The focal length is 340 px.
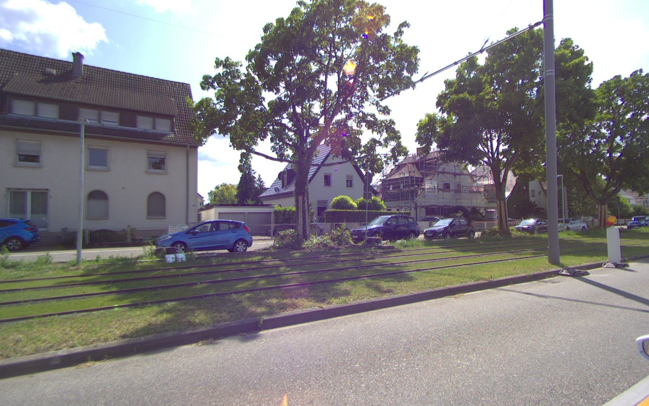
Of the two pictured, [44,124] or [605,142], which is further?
[605,142]

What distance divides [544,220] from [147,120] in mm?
24350

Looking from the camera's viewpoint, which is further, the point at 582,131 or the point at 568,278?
the point at 582,131

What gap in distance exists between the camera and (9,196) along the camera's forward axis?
1973 cm

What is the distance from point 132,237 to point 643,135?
42.6 m

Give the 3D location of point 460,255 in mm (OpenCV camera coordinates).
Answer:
(4977, 1861, 12280)

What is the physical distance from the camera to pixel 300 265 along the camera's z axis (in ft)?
34.0

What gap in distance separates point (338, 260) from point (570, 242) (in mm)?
13540

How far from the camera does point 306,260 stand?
1124cm

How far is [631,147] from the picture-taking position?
95.9ft

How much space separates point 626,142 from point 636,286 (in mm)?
31675

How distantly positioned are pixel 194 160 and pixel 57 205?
845 centimetres

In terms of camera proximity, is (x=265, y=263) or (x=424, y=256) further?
(x=424, y=256)

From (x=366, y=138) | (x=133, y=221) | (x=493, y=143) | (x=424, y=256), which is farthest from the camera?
(x=493, y=143)

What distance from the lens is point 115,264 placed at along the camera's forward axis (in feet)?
35.0

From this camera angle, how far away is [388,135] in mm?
18816

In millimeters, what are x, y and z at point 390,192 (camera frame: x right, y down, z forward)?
(8592, -1238, 43334)

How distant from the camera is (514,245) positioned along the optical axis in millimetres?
16135

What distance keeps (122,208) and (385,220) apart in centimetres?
1701

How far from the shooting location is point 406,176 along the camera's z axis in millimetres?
38496

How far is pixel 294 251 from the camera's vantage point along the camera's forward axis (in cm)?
1371

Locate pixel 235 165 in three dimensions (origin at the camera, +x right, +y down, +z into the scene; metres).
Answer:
(-4.93, -2.00, 18.66)

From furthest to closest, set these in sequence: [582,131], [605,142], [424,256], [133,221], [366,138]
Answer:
[605,142], [582,131], [133,221], [366,138], [424,256]
